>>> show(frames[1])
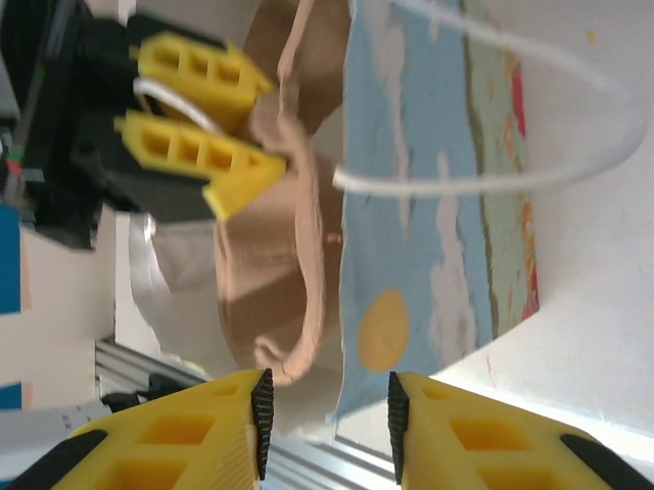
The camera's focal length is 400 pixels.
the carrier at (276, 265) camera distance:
20.8 centimetres
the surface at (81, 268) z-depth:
77.4 centimetres
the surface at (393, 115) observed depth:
14.0 centimetres
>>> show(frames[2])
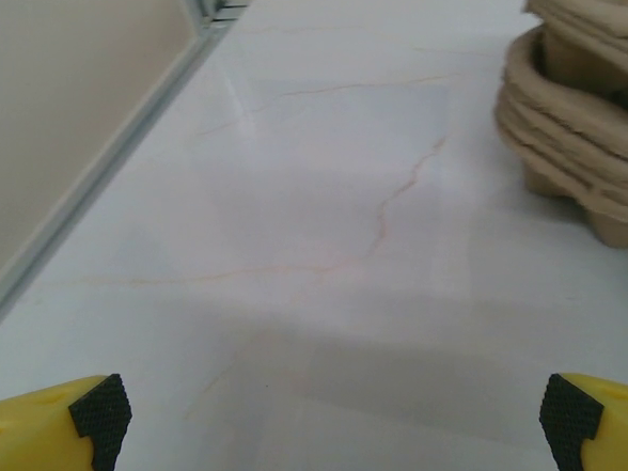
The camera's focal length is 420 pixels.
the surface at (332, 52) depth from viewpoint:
33.0 centimetres
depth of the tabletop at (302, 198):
23.6 centimetres
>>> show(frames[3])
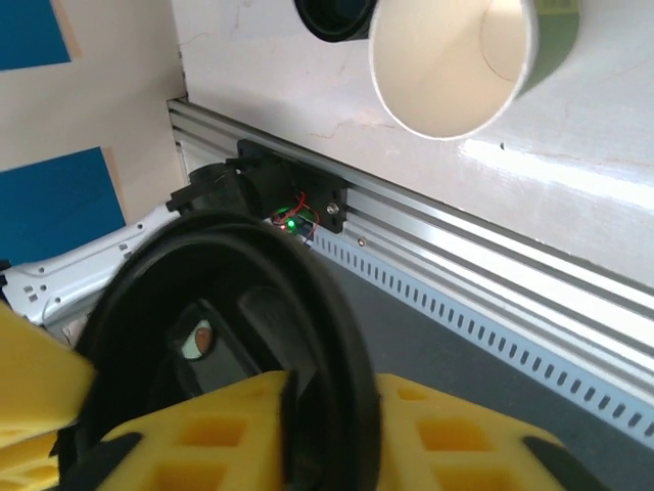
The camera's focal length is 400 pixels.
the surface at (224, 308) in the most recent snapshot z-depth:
11.8 centimetres
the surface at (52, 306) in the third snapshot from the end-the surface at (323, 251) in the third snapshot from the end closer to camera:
the surface at (323, 251) in the third snapshot from the end
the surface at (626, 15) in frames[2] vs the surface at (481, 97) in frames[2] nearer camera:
the surface at (626, 15) in frames[2]
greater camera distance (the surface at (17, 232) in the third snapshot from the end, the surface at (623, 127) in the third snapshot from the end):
the surface at (17, 232) in the third snapshot from the end
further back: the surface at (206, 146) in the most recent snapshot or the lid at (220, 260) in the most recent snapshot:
the surface at (206, 146) in the most recent snapshot
